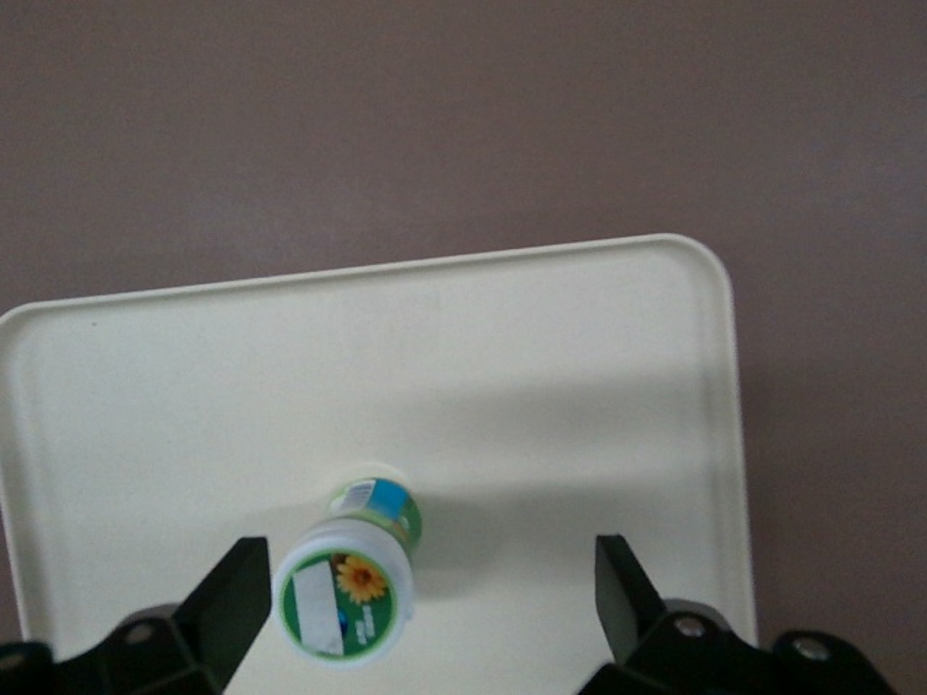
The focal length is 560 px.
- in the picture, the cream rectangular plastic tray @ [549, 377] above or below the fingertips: above
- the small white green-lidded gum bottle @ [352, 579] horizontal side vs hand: left
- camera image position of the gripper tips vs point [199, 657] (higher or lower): higher
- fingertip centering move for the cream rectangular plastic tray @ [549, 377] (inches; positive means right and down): (+2.0, -0.8)
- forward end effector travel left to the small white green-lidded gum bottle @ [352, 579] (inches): 2.1
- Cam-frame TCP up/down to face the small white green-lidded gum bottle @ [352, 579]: down
